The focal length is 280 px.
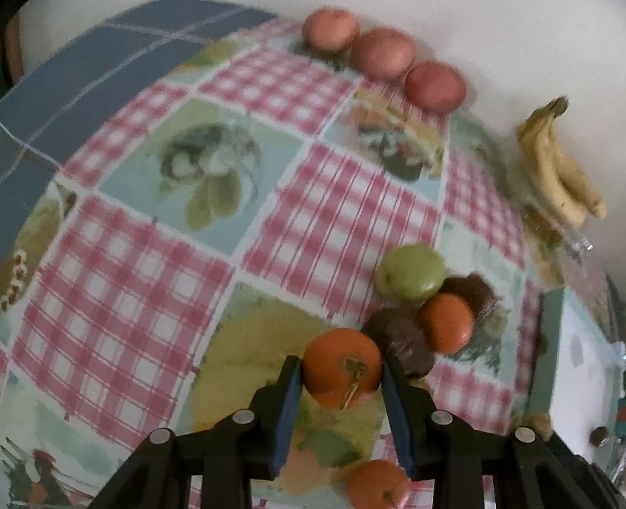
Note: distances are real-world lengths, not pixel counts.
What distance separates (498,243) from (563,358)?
6.43 inches

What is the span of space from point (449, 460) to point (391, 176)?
0.701ft

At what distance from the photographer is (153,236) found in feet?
0.498

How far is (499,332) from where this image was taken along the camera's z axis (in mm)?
202

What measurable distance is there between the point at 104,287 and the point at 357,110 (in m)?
0.255

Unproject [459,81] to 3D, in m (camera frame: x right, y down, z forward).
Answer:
(0.171, -0.221, 0.268)

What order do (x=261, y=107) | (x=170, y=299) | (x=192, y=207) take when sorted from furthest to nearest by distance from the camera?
1. (x=261, y=107)
2. (x=192, y=207)
3. (x=170, y=299)

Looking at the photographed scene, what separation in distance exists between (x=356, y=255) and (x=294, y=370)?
0.104m

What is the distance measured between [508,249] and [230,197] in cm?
26.3

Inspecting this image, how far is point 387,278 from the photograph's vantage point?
0.164 meters

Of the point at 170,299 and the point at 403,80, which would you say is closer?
the point at 170,299

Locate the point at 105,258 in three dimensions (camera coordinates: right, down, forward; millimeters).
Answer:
(-125, -2, 137)

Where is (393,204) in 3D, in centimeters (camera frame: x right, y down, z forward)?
(6.3, -4.0, 21.4)

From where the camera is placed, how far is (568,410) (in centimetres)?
19.1

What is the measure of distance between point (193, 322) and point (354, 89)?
0.274m

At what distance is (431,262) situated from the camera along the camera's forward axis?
6.44 inches

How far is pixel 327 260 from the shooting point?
17.9 cm

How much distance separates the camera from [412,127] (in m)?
0.271

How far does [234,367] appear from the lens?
5.42 inches

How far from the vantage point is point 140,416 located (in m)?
0.110

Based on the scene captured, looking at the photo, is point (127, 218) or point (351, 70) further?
point (351, 70)

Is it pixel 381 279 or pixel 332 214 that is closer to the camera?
pixel 381 279

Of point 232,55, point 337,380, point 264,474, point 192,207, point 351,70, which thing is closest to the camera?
point 264,474
